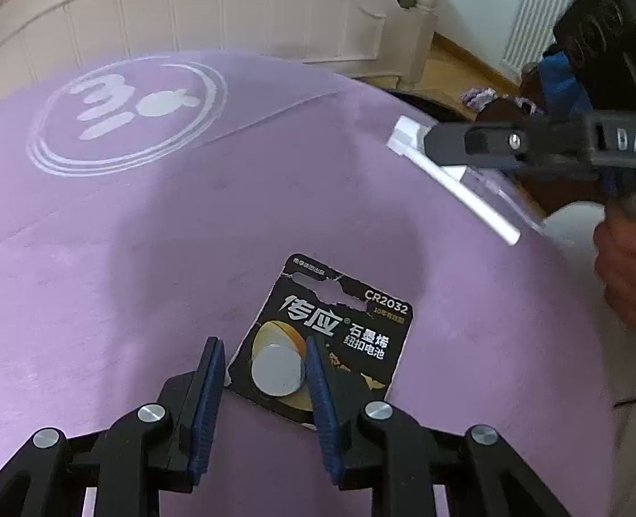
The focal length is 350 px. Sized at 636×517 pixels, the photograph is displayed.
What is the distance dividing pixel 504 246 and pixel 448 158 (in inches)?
2.56

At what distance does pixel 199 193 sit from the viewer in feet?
0.546

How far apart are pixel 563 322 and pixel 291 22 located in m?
1.041

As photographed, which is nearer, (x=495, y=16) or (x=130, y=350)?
(x=130, y=350)

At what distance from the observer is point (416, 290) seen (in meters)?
0.151

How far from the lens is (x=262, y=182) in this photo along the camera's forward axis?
0.176m

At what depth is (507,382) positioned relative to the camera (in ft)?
0.419

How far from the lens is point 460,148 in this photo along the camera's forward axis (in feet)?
0.451

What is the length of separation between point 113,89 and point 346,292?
0.755 feet

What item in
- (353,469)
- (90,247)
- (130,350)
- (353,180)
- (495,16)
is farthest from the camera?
(495,16)

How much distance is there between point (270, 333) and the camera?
129 mm

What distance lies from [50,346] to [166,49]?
933mm

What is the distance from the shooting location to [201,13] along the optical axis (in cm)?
72.6

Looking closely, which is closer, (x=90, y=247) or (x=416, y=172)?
(x=90, y=247)

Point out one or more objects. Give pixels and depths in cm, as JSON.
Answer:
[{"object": "cream bed footboard", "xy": [216, 5], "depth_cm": 72.5}, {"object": "purple table cover", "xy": [44, 279], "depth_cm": 12.3}]

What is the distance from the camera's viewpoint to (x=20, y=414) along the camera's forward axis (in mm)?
88

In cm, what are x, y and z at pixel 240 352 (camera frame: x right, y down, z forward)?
(-2.8, 3.4, 12.4)

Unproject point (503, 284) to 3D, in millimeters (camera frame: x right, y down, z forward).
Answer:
(92, 12, 157)
